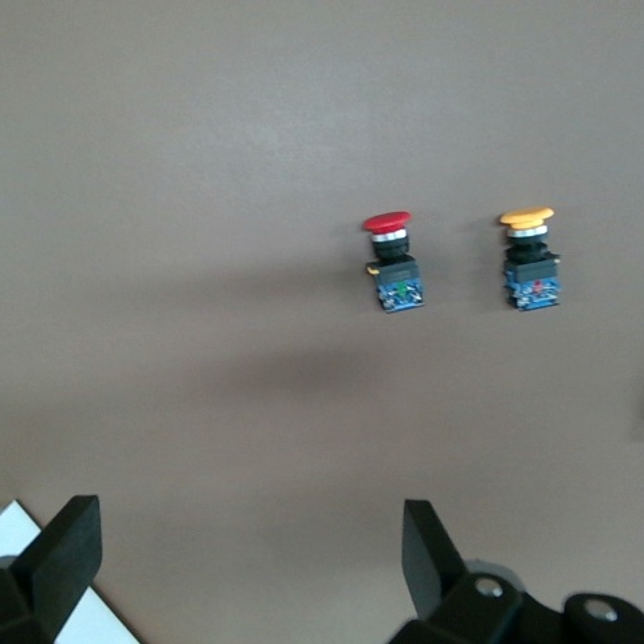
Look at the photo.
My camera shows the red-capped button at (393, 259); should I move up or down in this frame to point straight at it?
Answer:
up
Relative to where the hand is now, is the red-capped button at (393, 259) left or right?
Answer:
right
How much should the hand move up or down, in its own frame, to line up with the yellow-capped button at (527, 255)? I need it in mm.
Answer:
up: 85 mm
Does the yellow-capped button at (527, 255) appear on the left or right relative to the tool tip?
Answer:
right
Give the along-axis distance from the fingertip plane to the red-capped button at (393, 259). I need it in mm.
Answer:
271 mm
